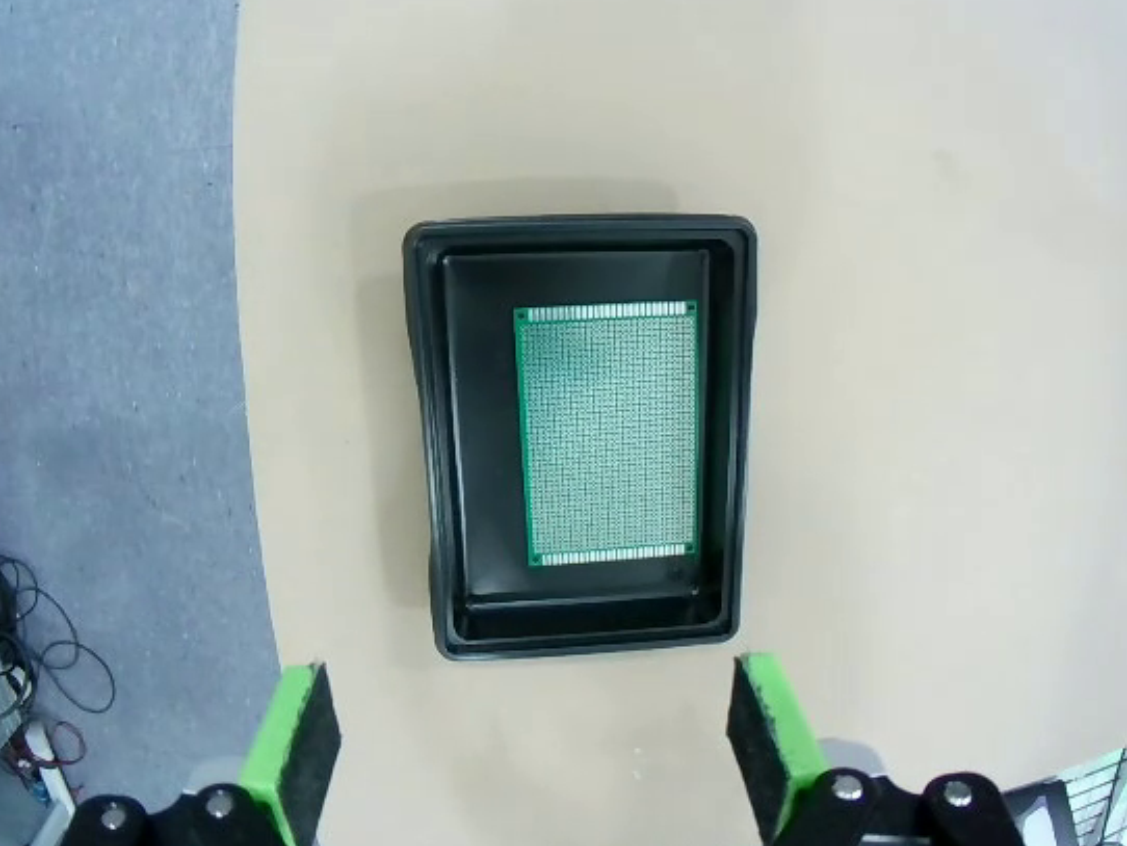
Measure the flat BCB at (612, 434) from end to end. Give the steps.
Real size ≈ 11.8 cm
Opposite edges: (605, 305), (619, 560)
Apparent size = √((619 - 605)² + (560 - 305)²) = 255 px
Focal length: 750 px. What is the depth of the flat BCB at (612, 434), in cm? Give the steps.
Distance = focal length × real size / apparent size = 750 × 11.8 / 255 = 34.7 cm
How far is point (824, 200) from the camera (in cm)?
30.9
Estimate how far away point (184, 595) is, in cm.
128.0
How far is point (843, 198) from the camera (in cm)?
30.9
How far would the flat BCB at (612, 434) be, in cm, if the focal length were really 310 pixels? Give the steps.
Distance = focal length × real size / apparent size = 310 × 11.8 / 255 = 14.3 cm
